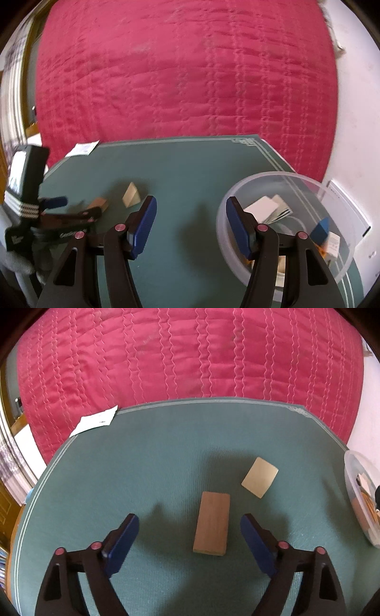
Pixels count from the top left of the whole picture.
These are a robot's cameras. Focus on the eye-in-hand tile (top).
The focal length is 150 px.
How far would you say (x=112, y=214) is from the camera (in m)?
0.211

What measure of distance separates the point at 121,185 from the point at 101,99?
0.415 metres

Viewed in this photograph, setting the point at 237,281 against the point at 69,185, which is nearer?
the point at 237,281

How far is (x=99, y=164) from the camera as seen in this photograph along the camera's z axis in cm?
37.6

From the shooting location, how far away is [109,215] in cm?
20.9

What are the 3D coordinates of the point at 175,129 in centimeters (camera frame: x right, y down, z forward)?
(-5.5, -11.2, 52.4)

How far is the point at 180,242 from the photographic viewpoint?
0.170m

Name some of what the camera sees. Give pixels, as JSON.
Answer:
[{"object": "clear bowl", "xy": [299, 201]}]

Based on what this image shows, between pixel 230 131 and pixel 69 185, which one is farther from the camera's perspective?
pixel 230 131

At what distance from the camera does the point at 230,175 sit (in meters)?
0.300

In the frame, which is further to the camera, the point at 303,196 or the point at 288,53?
the point at 288,53

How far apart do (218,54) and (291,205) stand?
0.489m

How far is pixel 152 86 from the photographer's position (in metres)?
0.459

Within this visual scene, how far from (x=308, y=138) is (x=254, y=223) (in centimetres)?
65.8

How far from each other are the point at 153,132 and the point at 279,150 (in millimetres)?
508

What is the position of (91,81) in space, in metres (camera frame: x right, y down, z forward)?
(-0.417, -0.331, 0.441)

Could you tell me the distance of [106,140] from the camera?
0.544 metres

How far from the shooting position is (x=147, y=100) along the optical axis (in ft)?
1.584
